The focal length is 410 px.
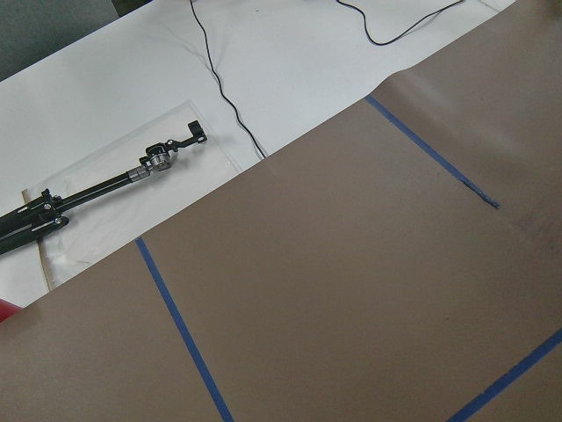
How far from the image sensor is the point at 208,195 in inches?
23.20

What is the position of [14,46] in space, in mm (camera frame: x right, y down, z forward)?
(-645, -404, 980)

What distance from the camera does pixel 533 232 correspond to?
486 millimetres

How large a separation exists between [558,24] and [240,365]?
0.701m

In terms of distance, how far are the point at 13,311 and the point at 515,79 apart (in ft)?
2.676

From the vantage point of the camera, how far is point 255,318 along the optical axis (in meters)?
0.489

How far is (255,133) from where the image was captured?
0.771m

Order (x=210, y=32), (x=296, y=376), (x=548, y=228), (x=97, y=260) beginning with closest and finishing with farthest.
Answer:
(x=296, y=376) < (x=548, y=228) < (x=97, y=260) < (x=210, y=32)

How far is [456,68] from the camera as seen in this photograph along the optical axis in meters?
0.632

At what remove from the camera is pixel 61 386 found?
0.486 meters

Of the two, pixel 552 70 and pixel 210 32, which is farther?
pixel 210 32

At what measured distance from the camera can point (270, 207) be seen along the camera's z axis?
56.3cm

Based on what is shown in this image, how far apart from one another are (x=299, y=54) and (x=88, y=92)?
0.470m

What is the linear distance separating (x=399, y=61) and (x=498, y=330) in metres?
0.560

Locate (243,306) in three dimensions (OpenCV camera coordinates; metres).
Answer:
(-0.046, 0.113, 0.499)

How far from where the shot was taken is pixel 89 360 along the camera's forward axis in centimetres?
49.7

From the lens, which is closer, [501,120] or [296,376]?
[296,376]

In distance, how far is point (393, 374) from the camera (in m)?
0.434

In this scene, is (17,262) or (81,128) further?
(81,128)

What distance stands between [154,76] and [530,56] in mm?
714

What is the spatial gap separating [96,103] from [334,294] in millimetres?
692

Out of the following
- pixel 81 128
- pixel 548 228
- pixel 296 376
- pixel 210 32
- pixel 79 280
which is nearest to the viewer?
pixel 296 376

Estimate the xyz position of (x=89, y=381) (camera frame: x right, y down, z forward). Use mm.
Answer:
(-229, 199, 484)
